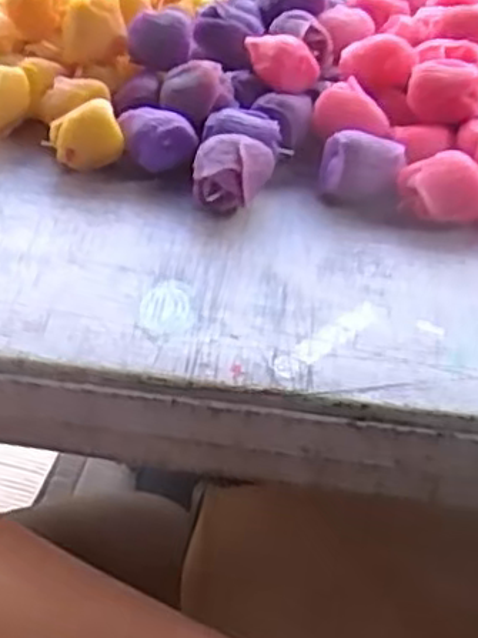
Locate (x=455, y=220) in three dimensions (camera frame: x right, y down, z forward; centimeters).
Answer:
(11.1, -5.1, 44.8)

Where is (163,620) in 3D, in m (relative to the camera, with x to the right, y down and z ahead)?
(-0.031, 0.120, 0.354)

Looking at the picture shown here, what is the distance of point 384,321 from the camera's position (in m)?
0.383

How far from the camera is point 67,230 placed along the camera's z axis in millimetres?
425

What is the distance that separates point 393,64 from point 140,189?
17.1 cm

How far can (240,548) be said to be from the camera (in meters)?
0.394

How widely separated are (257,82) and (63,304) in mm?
207

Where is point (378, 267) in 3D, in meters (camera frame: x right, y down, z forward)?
(0.066, -0.025, 0.415)

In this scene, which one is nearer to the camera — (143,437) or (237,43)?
(143,437)

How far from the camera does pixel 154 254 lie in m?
0.414

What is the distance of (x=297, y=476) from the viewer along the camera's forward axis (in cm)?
35.9

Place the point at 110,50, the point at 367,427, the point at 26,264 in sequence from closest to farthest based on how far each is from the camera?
1. the point at 367,427
2. the point at 26,264
3. the point at 110,50

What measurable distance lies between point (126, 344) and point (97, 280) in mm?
47

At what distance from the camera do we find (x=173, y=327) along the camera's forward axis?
369 mm

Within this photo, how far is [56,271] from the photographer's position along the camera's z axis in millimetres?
395

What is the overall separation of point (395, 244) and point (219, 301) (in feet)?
0.342

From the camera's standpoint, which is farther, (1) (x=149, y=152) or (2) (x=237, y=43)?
(2) (x=237, y=43)

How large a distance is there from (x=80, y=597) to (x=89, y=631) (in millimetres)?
13

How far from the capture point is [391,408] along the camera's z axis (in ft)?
1.121

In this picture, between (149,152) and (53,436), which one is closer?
(53,436)

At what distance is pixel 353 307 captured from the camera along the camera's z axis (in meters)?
0.388

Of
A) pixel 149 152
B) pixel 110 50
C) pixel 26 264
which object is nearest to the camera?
pixel 26 264

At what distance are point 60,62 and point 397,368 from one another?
306 mm
